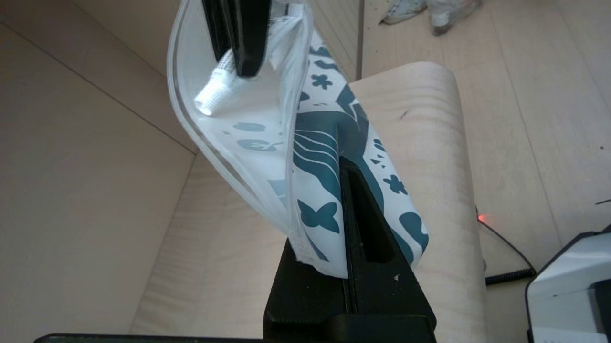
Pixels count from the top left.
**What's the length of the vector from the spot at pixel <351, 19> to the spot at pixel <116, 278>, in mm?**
1625 millimetres

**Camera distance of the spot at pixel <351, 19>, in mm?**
1613 millimetres

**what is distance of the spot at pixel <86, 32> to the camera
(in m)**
0.39 metres

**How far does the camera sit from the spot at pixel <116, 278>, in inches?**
15 inches

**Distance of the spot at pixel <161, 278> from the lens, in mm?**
384 millimetres

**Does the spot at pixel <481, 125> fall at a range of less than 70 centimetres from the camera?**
no

